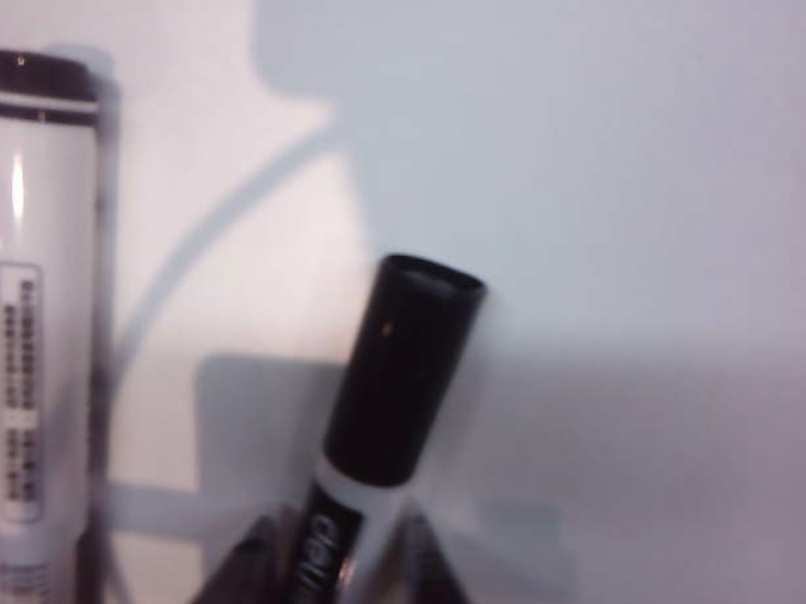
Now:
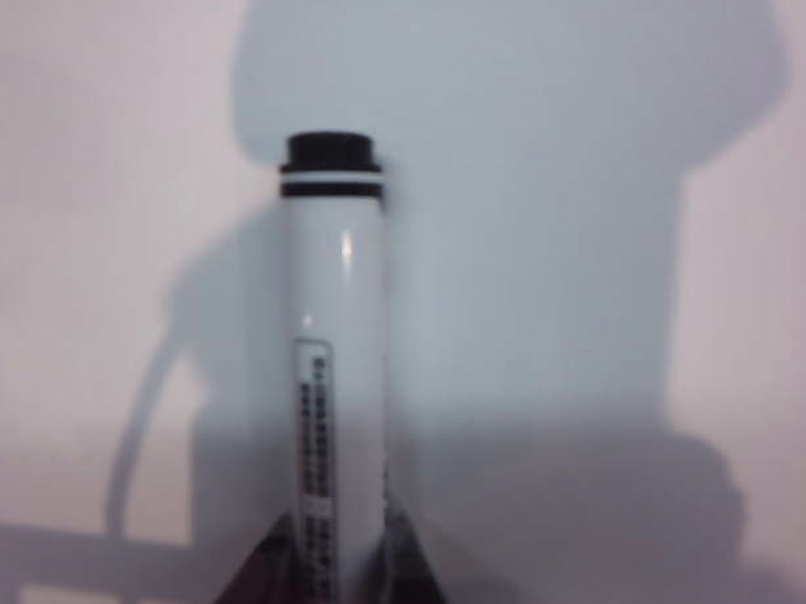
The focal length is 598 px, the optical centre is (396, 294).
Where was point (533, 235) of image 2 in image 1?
[276, 180]
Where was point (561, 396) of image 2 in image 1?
[297, 339]
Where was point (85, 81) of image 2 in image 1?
out of view
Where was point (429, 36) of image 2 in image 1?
out of view
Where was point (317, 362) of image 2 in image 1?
[25, 284]
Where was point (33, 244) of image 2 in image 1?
out of view
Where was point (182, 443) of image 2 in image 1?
out of view
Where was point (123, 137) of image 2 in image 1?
out of view
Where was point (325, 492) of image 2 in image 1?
[30, 405]
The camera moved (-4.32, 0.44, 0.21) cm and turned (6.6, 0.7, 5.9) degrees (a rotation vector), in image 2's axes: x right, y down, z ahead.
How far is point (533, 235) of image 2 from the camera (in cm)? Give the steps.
Match in image 1: (276, 180)
Lens distortion: small
With the camera's turn undone = (276, 180) rotated by (-6.6, -0.7, -5.9) degrees = (263, 263)
Disparity in x = 263 − 533 = -270 px
Pixels from centre = 263 − 396 = -133 px
Depth = (focal length × move right − pixels from centre × move ahead) ÷ disparity = (598 × (-4.32) − (-133) × 0.21) ÷ (-270) = (-2583.36 − (-27.93)) ÷ (-270) = -2555.43 ÷ (-270) = 9.5 cm
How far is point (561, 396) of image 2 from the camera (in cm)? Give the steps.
Match in image 1: (297, 339)
Lens distortion: small
With the camera's turn undone = (297, 339) rotated by (-6.6, -0.7, -5.9) degrees = (297, 420)
Disparity in x = 297 − 561 = -264 px
Pixels from centre = 297 − 396 = -99 px
Depth = (focal length × move right − pixels from centre × move ahead) ÷ disparity = (598 × (-4.32) − (-99) × 0.21) ÷ (-264) = (-2583.36 − (-20.79)) ÷ (-264) = -2562.57 ÷ (-264) = 9.7 cm
